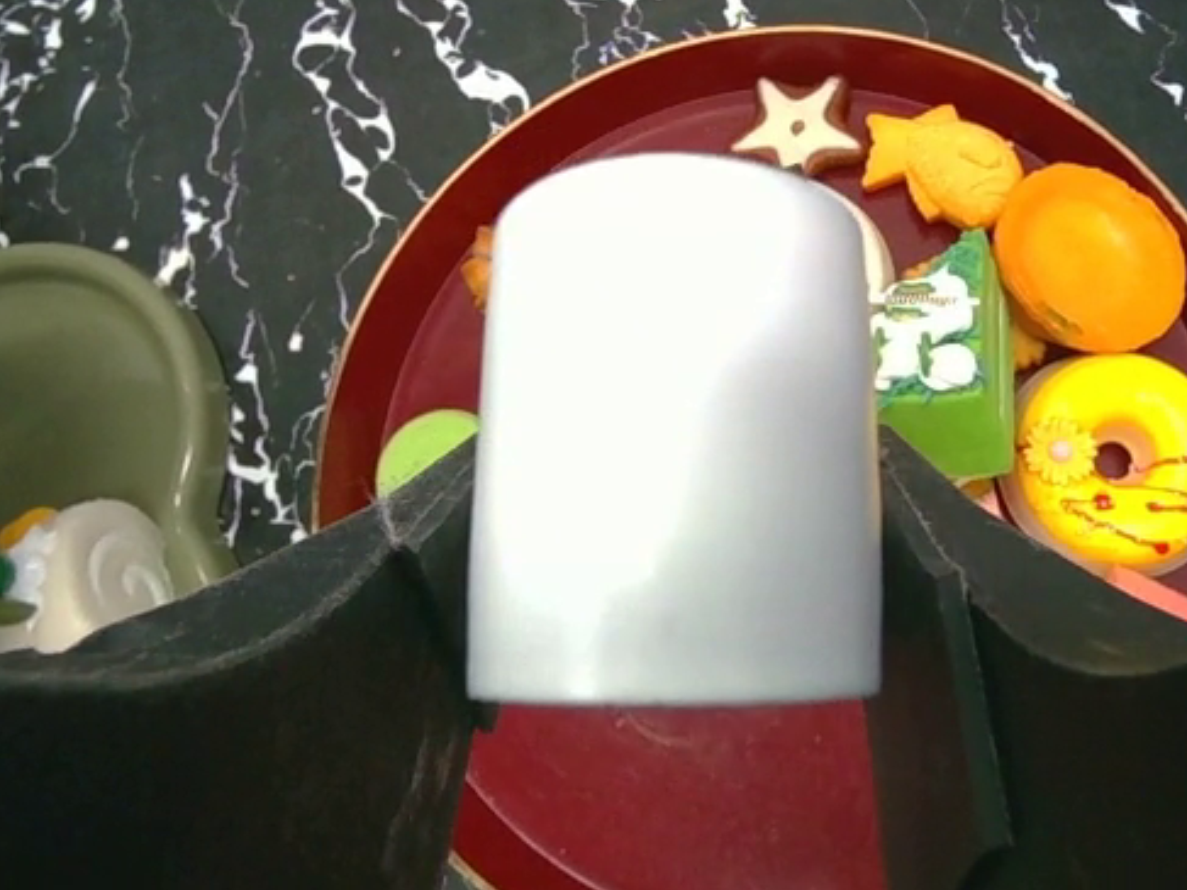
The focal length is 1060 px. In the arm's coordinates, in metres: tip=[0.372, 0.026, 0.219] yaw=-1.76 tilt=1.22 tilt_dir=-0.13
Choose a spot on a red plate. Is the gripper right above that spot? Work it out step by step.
Red plate: at (625, 803)
Going straight down, the gripper lands at: (682, 445)
Offset right in the image ≈ -0.059 m
Offset up in the image ≈ -0.063 m
Image right, in the arm's axes = (cos(yaw), sin(yaw)) = (cos(-1.76), sin(-1.76)) = (-0.188, -0.982)
Image up, in the arm's axes = (-sin(yaw), cos(yaw)) = (0.982, -0.188)
Move = offset right × image right + offset up × image up = -0.059 × (-0.188, -0.982) + (-0.063) × (0.982, -0.188) = (-0.051, 0.070) m
Target = tip + move = (0.372, 0.026) + (-0.051, 0.070) = (0.321, 0.096) m
Length of the move = √((-0.051)² + 0.070²) = 0.087 m
Lined up (within 0.02 m)? 0.087 ≥ 0.02, so no
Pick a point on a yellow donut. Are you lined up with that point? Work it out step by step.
Yellow donut: at (1134, 518)
Going straight down, the gripper lands at: (682, 445)
Offset right in the image ≈ 0.096 m
Offset up in the image ≈ 0.013 m, ignoring height (the point only appears below the landing spot because of the viewpoint)
Image right, in the arm's axes = (cos(yaw), sin(yaw)) = (cos(-1.76), sin(-1.76)) = (-0.188, -0.982)
Image up, in the arm's axes = (-sin(yaw), cos(yaw)) = (0.982, -0.188)
Move = offset right × image right + offset up × image up = 0.096 × (-0.188, -0.982) + 0.013 × (0.982, -0.188) = (-0.005, -0.097) m
Target = tip + move = (0.372, 0.026) + (-0.005, -0.097) = (0.367, -0.071) m
Length of the move = √((-0.005)² + (-0.097)²) = 0.097 m
Lined up (within 0.02 m)? 0.097 ≥ 0.02, so no
